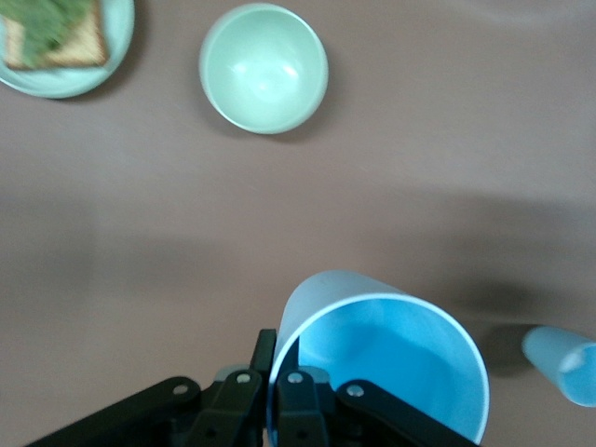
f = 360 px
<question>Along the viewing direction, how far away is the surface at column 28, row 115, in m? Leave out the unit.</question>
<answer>0.444</answer>
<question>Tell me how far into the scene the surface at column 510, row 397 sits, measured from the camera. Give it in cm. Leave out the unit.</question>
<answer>50.1</answer>
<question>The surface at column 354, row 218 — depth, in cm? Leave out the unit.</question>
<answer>46.8</answer>
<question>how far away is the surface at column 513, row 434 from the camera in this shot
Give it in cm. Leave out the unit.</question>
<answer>50.8</answer>
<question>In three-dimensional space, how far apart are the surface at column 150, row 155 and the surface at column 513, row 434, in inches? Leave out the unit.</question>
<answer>24.7</answer>
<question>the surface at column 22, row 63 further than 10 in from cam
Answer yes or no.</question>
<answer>yes</answer>
